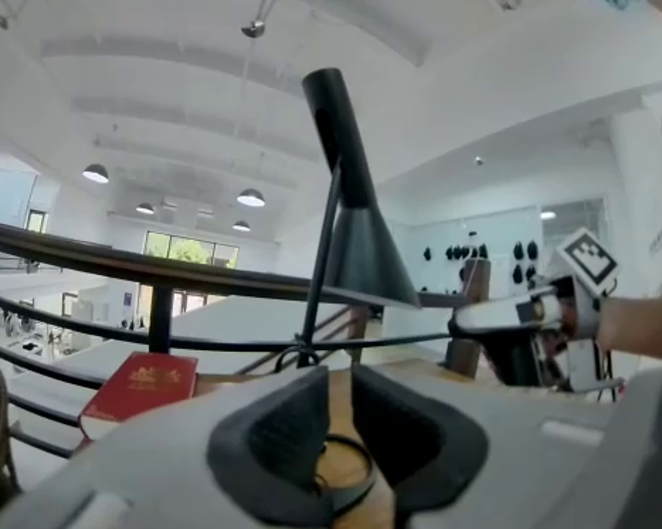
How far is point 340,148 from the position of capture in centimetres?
21.0

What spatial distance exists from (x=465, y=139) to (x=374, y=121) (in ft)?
5.655

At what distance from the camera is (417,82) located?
2.023 m

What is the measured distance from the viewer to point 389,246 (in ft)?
0.791

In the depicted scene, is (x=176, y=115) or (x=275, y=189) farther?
(x=275, y=189)

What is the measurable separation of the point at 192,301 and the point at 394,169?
22.848ft

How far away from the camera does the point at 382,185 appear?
2.531m

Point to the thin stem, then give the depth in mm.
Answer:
(319, 268), 207 mm

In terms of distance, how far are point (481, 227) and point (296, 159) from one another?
401.3 centimetres

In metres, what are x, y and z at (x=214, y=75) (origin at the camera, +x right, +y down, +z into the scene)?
(-1.777, -2.863, 2.366)

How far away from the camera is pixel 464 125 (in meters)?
1.473

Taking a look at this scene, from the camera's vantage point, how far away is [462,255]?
3.552 metres

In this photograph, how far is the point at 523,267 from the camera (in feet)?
8.393

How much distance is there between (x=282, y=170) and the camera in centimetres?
502.3

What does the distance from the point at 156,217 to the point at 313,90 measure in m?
7.400

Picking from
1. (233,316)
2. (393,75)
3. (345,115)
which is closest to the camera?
(345,115)

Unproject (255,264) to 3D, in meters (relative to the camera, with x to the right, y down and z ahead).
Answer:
(-2.336, 0.004, 6.453)

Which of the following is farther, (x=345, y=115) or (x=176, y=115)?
(x=176, y=115)
